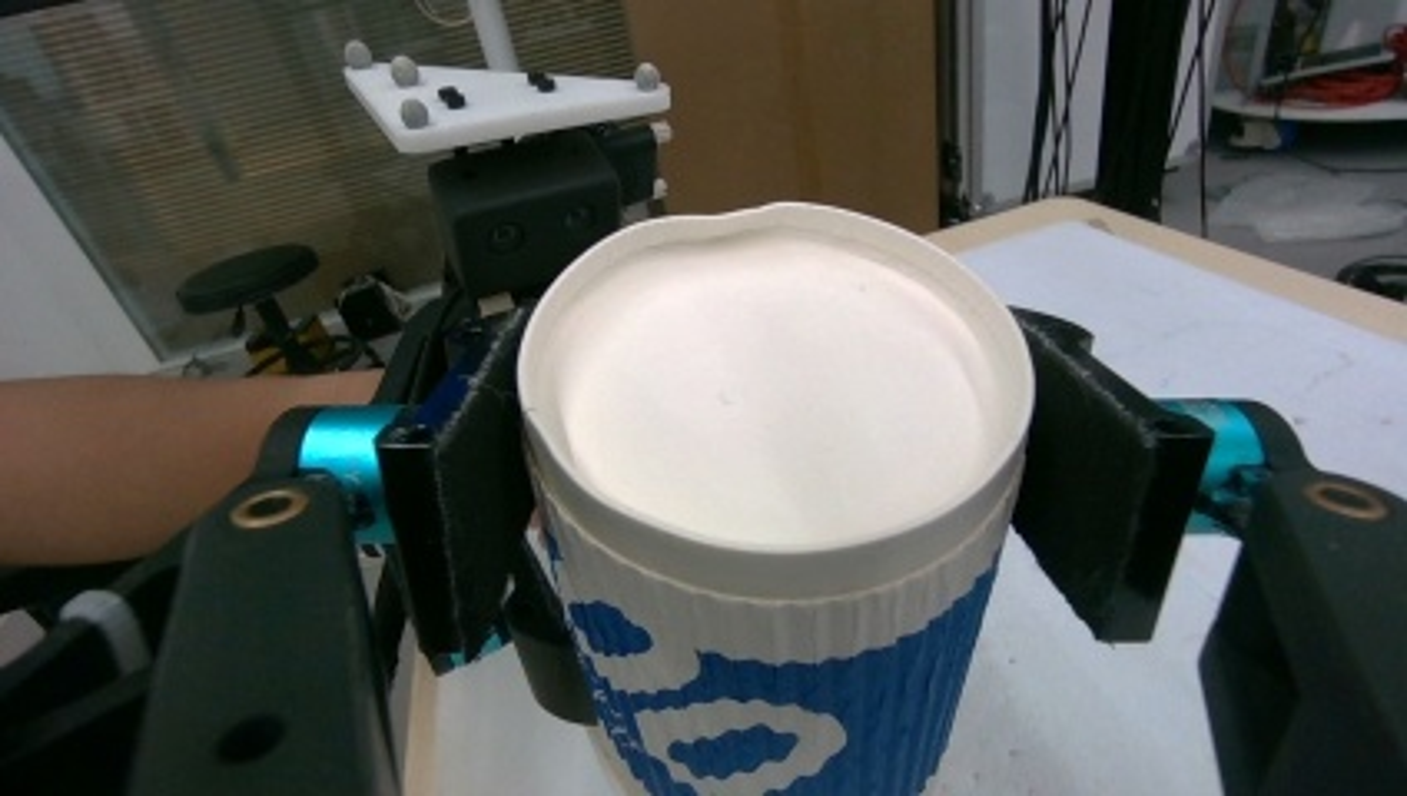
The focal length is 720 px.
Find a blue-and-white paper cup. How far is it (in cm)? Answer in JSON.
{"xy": [774, 363], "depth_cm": 9.1}
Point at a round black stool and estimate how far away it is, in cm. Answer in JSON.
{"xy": [240, 283], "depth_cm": 184.4}
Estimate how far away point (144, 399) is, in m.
0.316
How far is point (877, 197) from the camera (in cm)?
194.1
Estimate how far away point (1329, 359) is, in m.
0.370
